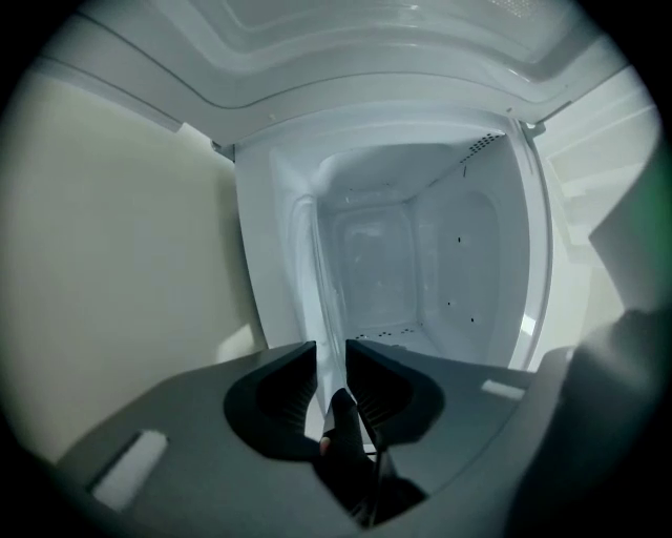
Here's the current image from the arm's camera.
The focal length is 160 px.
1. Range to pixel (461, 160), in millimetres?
I'd say 110 mm.
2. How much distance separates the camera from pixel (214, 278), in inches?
3.6 in, roughly.
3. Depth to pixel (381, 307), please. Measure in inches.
It's roughly 13.3 in from the lens.
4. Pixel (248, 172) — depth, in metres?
The depth is 0.088 m.
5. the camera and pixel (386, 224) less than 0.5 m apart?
Yes
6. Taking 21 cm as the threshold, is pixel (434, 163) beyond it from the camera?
No
